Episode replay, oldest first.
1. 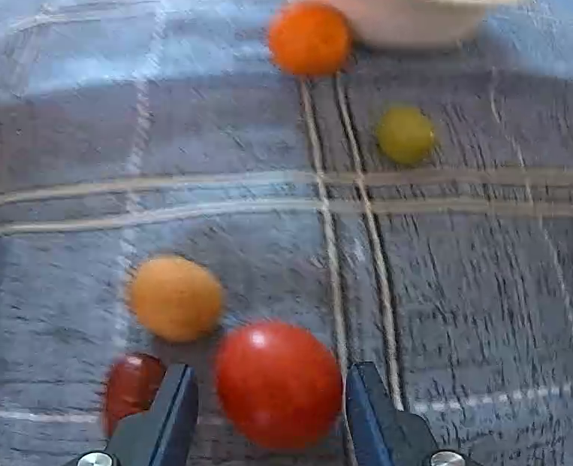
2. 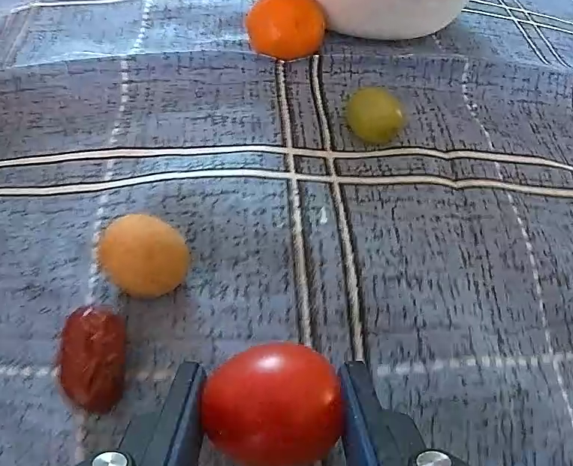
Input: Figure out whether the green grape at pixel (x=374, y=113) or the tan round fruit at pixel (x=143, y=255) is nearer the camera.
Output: tan round fruit
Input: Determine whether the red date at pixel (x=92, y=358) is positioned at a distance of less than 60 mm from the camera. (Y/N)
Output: N
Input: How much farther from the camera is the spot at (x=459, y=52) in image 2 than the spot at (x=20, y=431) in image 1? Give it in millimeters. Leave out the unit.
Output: 99
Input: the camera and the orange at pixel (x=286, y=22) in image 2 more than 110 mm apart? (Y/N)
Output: Y
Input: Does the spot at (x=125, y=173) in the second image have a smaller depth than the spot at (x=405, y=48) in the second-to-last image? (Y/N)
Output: Y
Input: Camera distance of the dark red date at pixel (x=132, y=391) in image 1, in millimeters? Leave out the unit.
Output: 115
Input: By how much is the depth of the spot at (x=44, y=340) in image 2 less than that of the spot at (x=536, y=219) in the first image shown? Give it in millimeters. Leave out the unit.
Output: 32
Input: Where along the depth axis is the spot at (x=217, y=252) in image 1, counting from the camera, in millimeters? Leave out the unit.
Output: 153
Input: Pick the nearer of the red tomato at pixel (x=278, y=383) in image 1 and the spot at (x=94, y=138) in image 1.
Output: red tomato at pixel (x=278, y=383) in image 1
